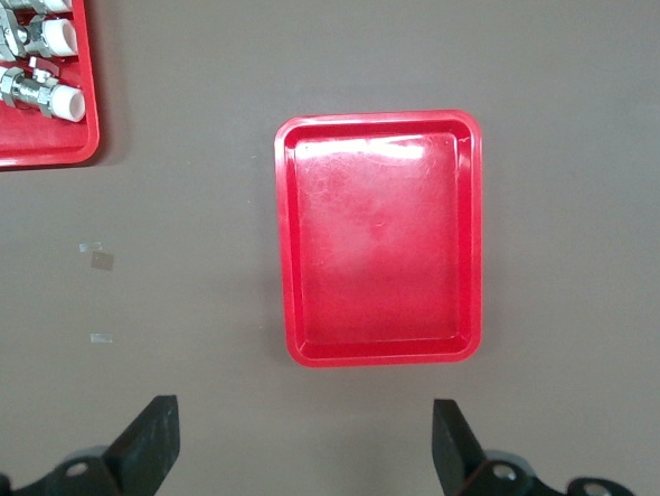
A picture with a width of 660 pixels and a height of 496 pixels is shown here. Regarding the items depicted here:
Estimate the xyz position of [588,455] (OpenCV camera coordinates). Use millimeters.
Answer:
(386, 309, 631)

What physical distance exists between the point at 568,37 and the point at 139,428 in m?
0.652

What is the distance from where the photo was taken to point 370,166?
582mm

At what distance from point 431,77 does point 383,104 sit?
7.2cm

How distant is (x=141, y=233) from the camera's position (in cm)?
60.1

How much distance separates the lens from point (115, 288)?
0.613 meters

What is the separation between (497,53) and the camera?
0.559 meters

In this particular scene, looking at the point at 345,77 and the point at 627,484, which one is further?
the point at 627,484

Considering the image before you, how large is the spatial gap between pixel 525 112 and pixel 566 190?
12.1 cm

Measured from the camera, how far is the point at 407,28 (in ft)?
1.830

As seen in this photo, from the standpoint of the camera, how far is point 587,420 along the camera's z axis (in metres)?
0.624

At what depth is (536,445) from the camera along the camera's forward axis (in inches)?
24.82

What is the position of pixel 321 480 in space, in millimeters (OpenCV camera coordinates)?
(-13, 350, 646)

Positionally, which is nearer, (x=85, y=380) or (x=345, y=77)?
(x=345, y=77)

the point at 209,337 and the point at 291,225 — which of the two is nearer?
the point at 291,225

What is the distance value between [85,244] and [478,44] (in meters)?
0.595

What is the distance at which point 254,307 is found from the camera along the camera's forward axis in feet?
2.009

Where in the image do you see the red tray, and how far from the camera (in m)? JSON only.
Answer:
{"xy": [379, 249], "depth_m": 0.597}
